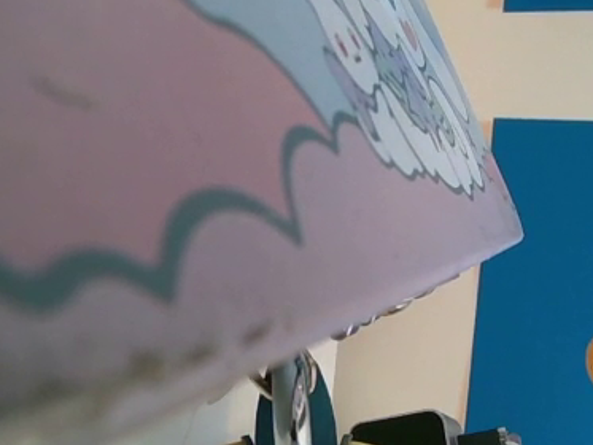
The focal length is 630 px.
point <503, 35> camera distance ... 25 in
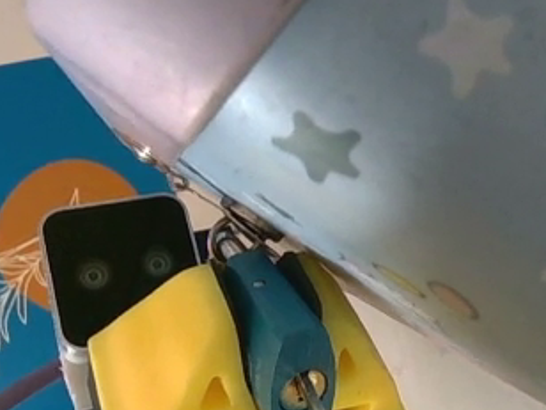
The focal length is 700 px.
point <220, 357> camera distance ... 4 in
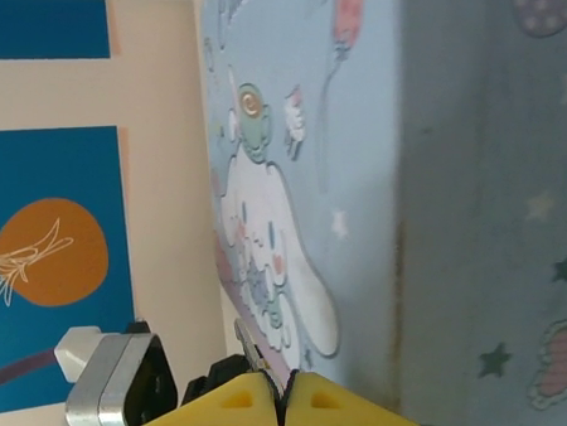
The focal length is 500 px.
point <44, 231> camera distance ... 29 in
